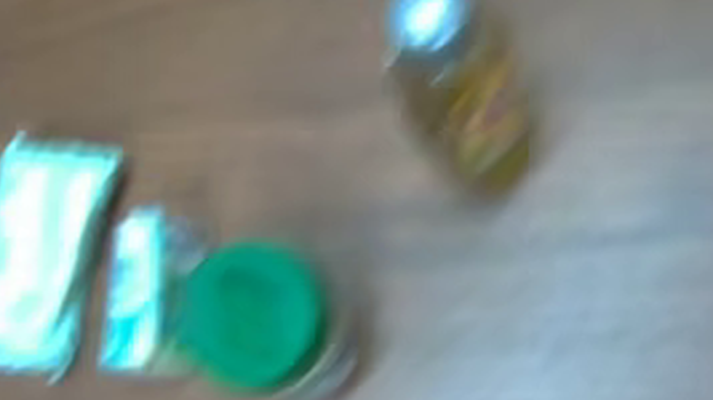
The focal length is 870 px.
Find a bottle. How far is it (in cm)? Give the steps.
Location: (449, 68)
Edges: (405, 103), (515, 62)
Size in pixels = √((515 − 405)² + (103 − 62)²) = 117 px
True size ≈ 4.9 cm
Depth = focal length × true size / size in pixels = 870 × 4.9 / 117 = 36.4 cm
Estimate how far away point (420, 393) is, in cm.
42.7
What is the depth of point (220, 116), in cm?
51.7
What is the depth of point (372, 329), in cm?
44.5
